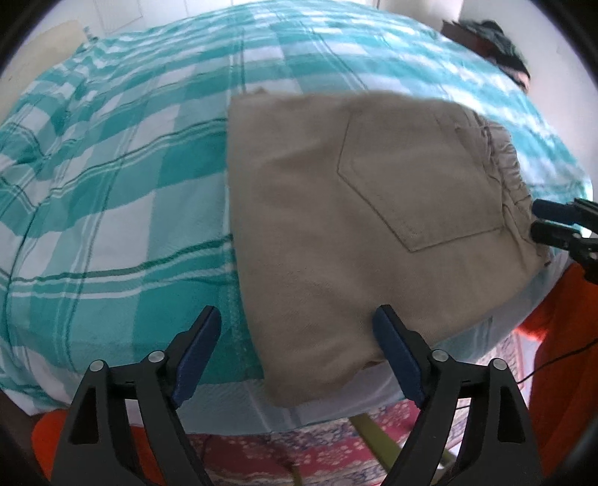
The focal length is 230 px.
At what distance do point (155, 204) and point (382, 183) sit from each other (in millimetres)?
196

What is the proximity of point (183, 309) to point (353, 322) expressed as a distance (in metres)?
0.11

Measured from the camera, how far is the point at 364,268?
0.448ft

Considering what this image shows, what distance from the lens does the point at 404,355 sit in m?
0.08

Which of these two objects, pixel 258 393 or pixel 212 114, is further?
pixel 212 114

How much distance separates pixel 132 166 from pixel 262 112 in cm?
16.0

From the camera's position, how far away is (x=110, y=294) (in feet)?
0.47

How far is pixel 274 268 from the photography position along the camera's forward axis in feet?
0.43

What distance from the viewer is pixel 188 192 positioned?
193mm

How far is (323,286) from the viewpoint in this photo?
0.422 feet

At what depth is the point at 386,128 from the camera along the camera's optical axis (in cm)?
17.4

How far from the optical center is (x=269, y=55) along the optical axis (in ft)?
1.10

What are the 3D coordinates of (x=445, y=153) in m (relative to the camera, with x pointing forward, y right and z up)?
(0.168, 0.138, 0.086)

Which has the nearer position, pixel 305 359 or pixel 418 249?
pixel 305 359

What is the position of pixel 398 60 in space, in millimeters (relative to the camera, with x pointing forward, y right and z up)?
(342, 222, 406)

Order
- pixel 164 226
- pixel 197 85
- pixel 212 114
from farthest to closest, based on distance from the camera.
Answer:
pixel 197 85
pixel 212 114
pixel 164 226

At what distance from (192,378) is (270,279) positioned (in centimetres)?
7.0

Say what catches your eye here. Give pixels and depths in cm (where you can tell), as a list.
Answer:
- beige pants (336, 209): 14.9 cm
- red patterned rug (299, 456)
